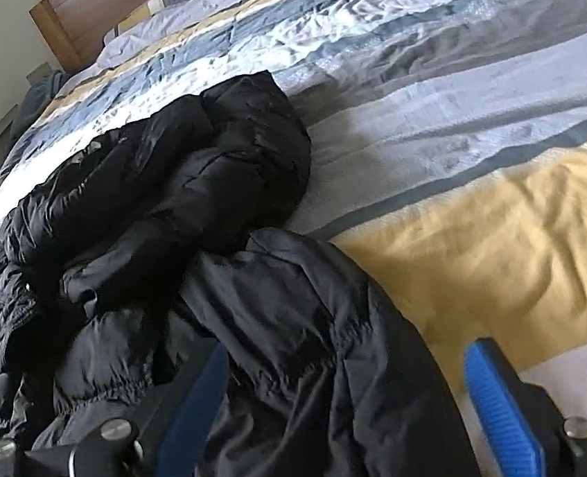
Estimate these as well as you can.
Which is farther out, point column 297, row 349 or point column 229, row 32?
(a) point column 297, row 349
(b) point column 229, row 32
(b)

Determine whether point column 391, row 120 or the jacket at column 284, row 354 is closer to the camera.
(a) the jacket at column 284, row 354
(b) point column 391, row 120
(a)

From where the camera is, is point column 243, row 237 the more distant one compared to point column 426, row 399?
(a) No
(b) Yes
(b)

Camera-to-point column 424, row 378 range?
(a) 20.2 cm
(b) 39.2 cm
(a)

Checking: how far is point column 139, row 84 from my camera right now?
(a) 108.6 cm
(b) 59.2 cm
(a)

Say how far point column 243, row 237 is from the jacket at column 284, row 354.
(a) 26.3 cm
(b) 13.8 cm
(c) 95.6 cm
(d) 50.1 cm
(b)

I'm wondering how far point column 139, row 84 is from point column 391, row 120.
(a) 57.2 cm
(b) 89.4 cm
(b)

